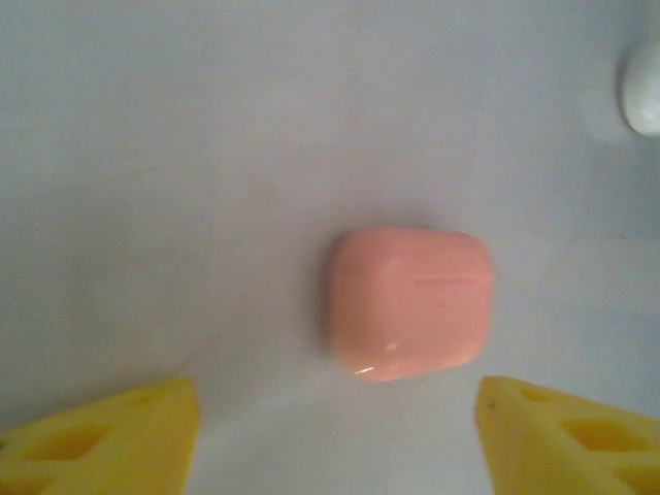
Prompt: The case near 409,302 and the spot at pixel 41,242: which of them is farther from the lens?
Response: The farther one is the case near 409,302.

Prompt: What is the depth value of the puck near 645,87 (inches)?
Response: The depth is 8.6 inches.

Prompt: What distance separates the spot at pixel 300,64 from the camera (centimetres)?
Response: That's 11.4 centimetres.

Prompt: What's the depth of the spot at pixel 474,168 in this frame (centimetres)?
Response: 15.8 centimetres from the camera.

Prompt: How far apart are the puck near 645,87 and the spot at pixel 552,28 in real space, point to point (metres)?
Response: Roughly 0.074 metres.

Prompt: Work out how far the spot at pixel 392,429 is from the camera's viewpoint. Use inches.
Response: Roughly 5.4 inches from the viewpoint.

